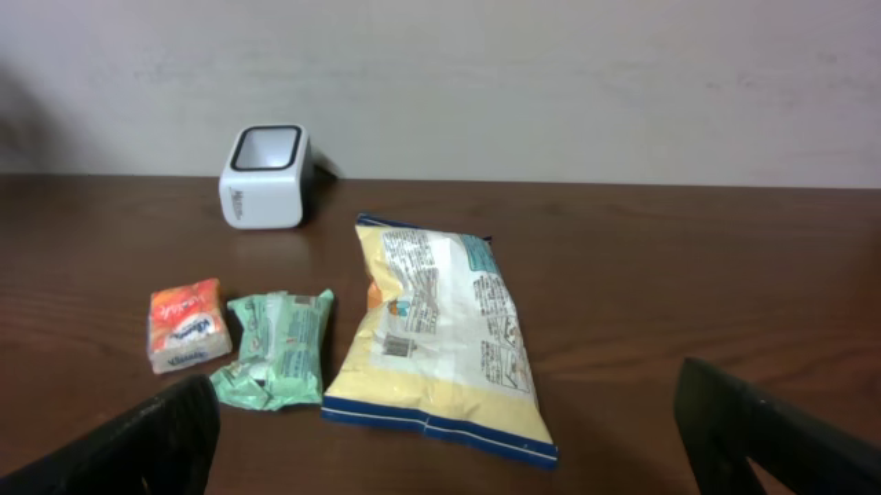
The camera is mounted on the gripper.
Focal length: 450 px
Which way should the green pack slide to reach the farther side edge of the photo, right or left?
Right
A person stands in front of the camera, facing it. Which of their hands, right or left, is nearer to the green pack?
Right
